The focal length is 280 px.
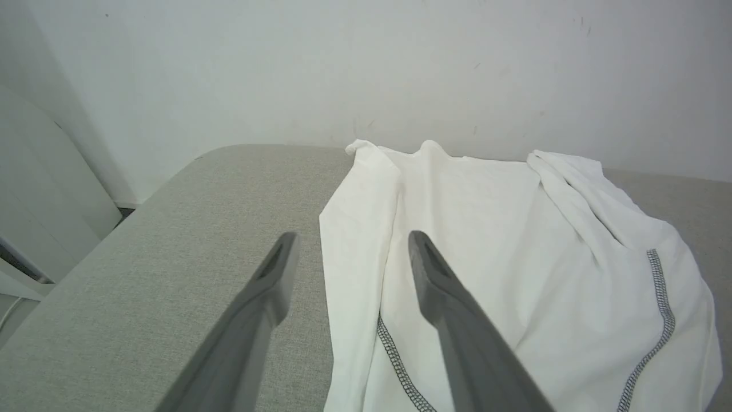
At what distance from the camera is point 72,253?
741 mm

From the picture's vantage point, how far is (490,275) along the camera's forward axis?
27.8 centimetres

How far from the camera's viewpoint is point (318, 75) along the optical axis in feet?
1.93

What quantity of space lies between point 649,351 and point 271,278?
325 mm

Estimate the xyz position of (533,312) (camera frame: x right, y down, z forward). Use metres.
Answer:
(0.154, 0.086, 0.253)

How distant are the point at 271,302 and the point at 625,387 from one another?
11.46 inches

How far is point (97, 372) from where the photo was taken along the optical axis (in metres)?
0.23

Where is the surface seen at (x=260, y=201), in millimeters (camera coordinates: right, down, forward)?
(-144, -25, 384)

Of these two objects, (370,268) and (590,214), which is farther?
(590,214)

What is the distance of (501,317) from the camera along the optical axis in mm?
245

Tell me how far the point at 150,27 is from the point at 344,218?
63.1cm

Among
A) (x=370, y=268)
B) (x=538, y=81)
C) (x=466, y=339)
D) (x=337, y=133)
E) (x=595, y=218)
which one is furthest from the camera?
(x=337, y=133)

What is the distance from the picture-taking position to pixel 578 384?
0.21 m

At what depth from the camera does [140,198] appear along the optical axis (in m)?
0.91

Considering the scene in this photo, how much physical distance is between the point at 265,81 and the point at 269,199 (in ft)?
1.21

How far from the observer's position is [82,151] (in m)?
0.82

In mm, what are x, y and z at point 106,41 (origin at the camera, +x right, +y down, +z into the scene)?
(-584, -402, 594)

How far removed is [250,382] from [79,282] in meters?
0.38

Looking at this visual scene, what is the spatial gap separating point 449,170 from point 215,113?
0.58m

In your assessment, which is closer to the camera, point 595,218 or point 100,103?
point 595,218

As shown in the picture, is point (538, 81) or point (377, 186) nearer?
point (377, 186)

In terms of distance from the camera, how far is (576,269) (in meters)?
0.29

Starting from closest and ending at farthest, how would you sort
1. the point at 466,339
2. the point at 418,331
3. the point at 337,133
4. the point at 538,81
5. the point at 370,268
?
the point at 466,339
the point at 418,331
the point at 370,268
the point at 538,81
the point at 337,133
